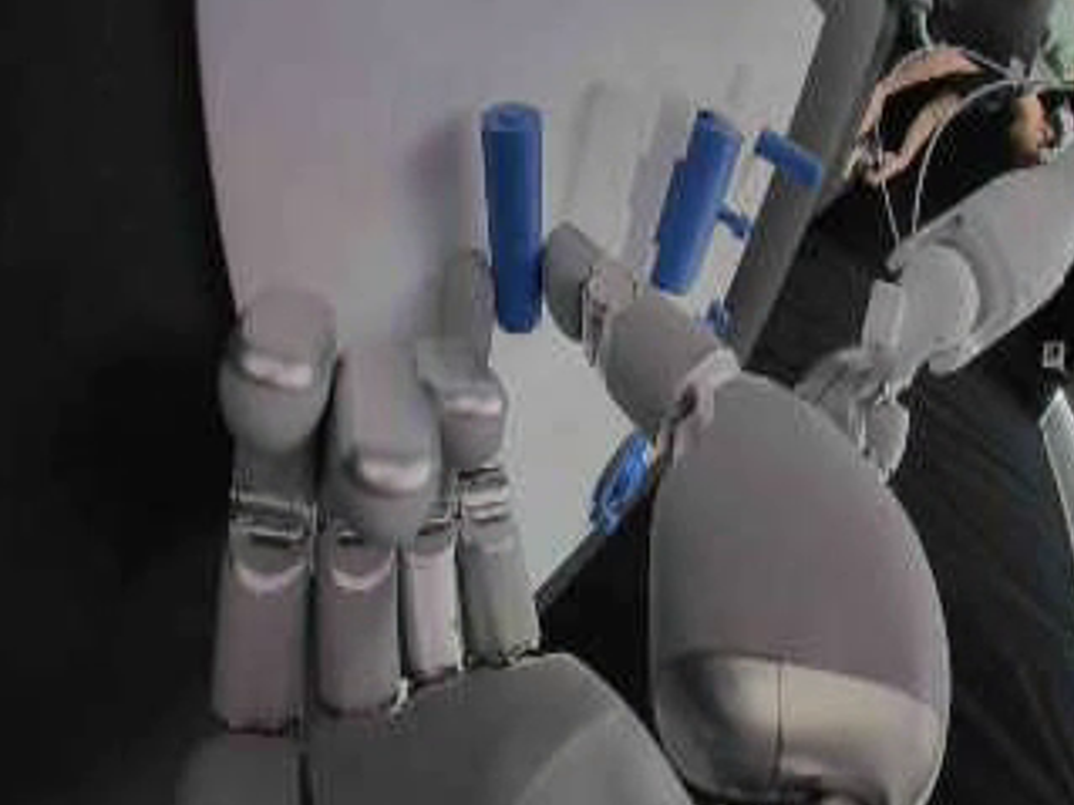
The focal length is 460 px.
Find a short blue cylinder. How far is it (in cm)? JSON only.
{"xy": [510, 133], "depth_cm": 9.3}
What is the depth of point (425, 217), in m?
0.110
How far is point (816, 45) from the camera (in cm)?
28.2
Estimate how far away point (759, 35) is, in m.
0.195
